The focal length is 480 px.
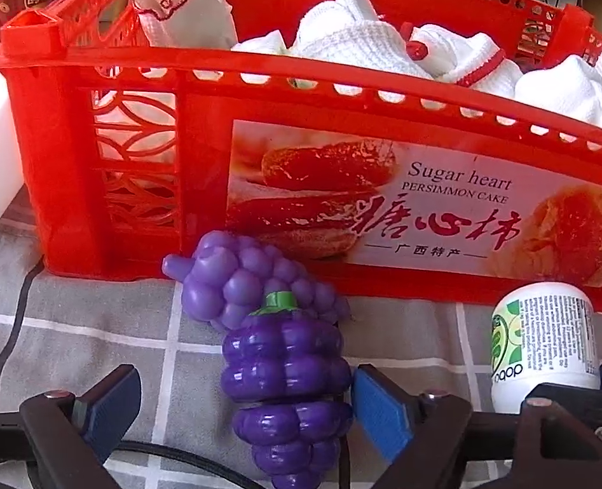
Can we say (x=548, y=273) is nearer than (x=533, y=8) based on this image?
Yes

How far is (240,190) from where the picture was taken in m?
0.183

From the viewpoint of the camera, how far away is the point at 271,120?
0.526ft

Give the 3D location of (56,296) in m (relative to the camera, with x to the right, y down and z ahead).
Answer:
(-0.106, 0.023, 0.186)

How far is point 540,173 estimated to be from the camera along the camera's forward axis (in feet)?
0.590

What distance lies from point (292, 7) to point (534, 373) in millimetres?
316

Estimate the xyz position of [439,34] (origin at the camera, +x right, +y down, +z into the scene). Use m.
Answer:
(0.084, -0.122, 0.250)

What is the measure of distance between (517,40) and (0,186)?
0.406 meters

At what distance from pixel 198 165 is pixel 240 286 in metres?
0.048

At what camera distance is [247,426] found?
139mm

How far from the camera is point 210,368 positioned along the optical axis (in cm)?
18.2

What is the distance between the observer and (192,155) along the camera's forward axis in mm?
170

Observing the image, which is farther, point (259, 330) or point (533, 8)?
point (533, 8)

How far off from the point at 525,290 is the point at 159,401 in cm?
14.7

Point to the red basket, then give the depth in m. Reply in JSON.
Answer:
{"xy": [137, 146], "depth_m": 0.165}

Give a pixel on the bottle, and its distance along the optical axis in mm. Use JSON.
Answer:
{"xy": [541, 336], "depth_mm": 153}

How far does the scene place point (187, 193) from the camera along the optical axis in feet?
0.596

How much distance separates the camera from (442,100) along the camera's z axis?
14.2 cm

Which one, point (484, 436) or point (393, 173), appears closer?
point (484, 436)
